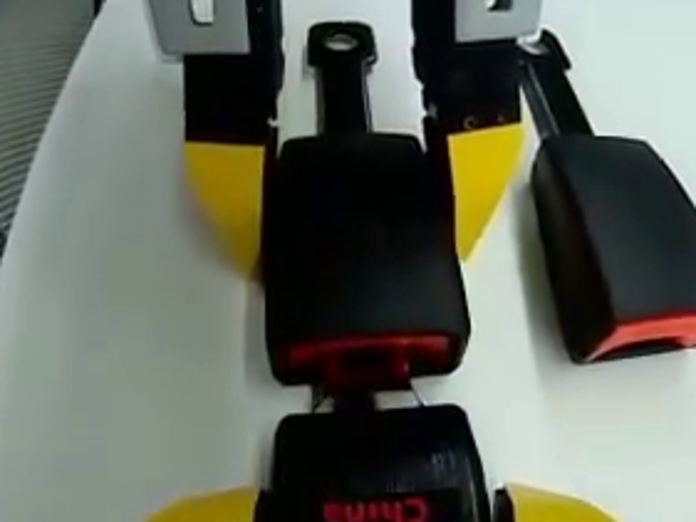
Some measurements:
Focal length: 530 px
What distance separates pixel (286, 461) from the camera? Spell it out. eleven centimetres
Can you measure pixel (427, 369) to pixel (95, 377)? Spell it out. ten centimetres
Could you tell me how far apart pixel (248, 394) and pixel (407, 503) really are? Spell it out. six centimetres
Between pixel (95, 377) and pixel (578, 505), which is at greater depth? pixel (95, 377)
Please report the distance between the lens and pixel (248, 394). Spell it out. fourteen centimetres
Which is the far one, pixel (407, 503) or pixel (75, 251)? pixel (75, 251)
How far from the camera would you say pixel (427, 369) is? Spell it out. thirteen centimetres
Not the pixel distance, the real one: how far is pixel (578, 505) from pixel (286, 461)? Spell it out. seven centimetres
